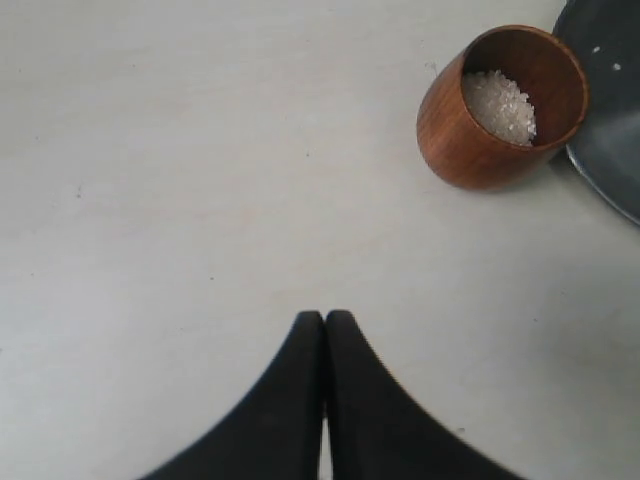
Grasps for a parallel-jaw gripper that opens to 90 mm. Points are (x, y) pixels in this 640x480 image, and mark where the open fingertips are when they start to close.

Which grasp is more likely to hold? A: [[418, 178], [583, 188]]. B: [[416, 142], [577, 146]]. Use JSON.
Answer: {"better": "B", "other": "slips"}

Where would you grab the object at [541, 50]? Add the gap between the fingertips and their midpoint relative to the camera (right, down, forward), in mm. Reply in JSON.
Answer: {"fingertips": [[413, 92], [517, 194]], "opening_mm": 90, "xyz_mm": [90, -47, 306]}

